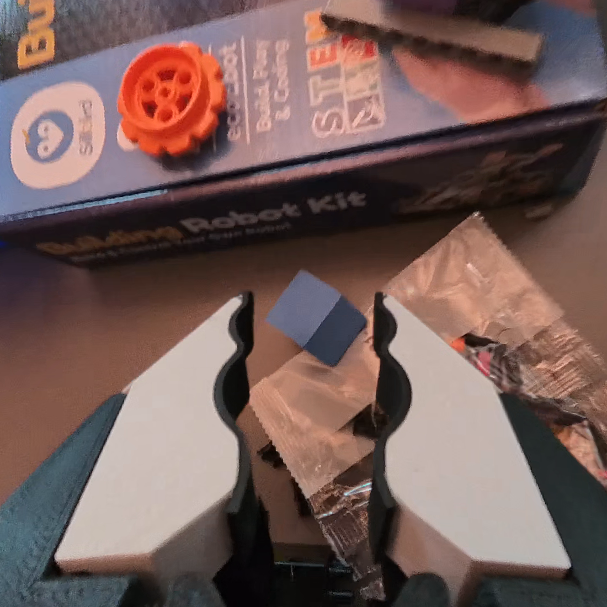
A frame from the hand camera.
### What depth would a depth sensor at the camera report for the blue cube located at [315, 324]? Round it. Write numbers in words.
seventeen centimetres

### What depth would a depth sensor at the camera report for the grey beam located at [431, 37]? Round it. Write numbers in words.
fourteen centimetres

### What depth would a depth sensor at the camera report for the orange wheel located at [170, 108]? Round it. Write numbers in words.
sixteen centimetres

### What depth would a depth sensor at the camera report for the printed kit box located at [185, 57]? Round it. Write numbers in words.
sixteen centimetres

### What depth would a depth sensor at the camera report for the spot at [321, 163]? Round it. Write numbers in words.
fifteen centimetres

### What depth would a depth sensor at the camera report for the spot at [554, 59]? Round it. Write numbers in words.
fourteen centimetres

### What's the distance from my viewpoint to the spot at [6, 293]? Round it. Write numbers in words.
twenty-five centimetres

